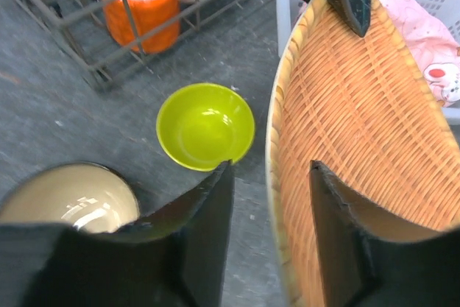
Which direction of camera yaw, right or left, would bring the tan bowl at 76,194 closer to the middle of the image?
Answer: left
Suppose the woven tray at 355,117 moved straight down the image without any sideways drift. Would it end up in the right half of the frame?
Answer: yes
